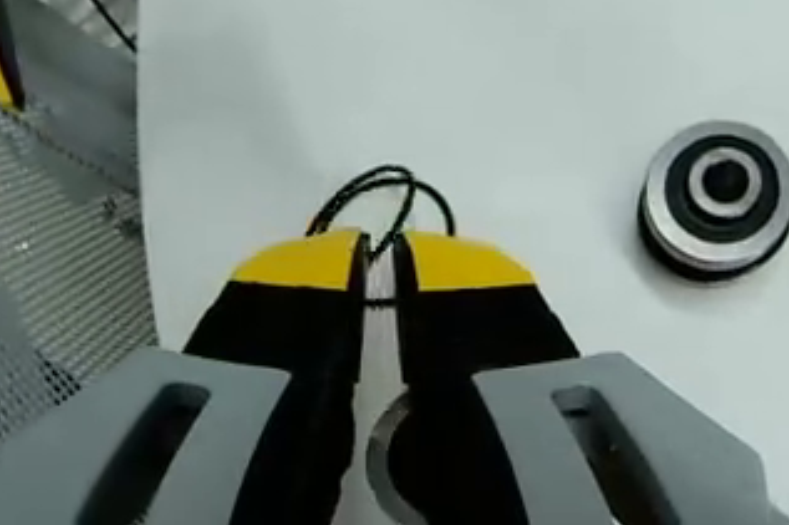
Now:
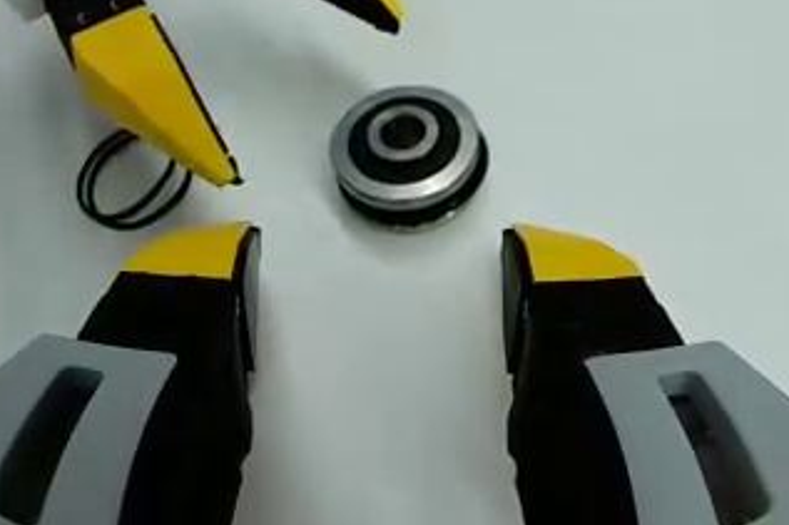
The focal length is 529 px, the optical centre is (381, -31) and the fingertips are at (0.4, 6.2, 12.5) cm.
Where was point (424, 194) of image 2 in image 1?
[738, 256]
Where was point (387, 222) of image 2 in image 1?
[690, 278]
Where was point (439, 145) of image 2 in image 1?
[760, 202]
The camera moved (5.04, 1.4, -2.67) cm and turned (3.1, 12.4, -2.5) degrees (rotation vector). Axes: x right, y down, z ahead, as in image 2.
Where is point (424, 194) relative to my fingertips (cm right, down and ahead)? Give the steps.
Same point in image 1: (738, 256)
Lens distortion: too large to triangulate
Depth by eye ≈ 12.4 cm
Right of the camera ≈ 1.1 cm
Down from the camera ≈ 5.6 cm
From the fingertips = (right, down, depth) − fingertips = (1.1, 5.6, 12.4) − (0.4, 6.2, 12.5) = (0.7, -0.6, -0.1) cm
Is that point where the fingertips would close? yes
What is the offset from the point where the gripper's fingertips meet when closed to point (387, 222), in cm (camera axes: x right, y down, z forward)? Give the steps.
Same point in image 1: (690, 278)
Lens distortion: too large to triangulate
Depth by eye ≈ 13.2 cm
Right of the camera ≈ 0.2 cm
Down from the camera ≈ 6.9 cm
From the fingertips = (right, down, depth) − fingertips = (0.2, 6.9, 13.2) − (0.4, 6.2, 12.5) = (-0.2, 0.7, 0.7) cm
Is that point where the fingertips would close? maybe
